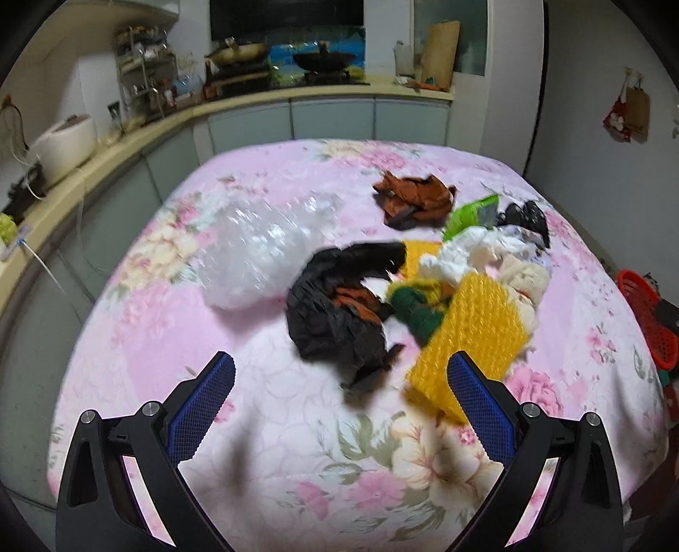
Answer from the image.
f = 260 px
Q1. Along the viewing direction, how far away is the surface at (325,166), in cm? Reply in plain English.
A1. In this image, the depth of the surface at (325,166) is roughly 38.4 cm.

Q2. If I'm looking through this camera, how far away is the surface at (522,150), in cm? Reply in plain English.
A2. Looking through the camera, the surface at (522,150) is about 87.2 cm away.

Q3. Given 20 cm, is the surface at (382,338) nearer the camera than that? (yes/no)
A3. yes

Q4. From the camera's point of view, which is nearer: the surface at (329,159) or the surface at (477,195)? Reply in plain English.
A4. Looking at the surface at (329,159) and the surface at (477,195), the camera sits closer to the surface at (477,195).

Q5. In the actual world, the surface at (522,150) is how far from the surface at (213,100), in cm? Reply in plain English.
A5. The segment joining the surface at (522,150) and the surface at (213,100) has a length of 146.7 cm.

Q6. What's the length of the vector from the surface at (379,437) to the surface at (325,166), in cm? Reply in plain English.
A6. Going straight from the surface at (379,437) to the surface at (325,166) covers 37.4 cm.

